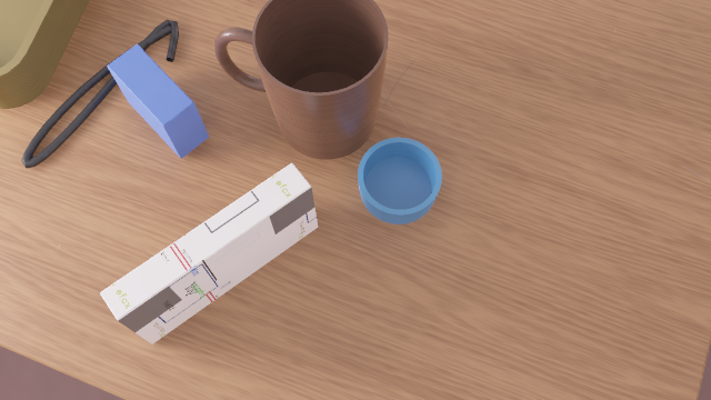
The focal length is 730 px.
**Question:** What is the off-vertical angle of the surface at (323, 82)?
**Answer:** 90°.

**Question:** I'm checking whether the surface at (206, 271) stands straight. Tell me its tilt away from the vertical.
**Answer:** 0°.

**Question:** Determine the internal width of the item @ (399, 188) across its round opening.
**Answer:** 0.06 m.

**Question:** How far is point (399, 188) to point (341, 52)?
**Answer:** 0.12 m.

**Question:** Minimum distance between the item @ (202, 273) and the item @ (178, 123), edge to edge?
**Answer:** 0.09 m.

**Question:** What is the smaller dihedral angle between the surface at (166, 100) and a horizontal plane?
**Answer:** 0°.

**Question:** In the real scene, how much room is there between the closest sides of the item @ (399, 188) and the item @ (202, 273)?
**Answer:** 0.04 m.

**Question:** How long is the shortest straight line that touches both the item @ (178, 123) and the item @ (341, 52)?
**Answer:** 0.04 m.

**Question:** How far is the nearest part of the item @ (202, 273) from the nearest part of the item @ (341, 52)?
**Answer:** 0.04 m.

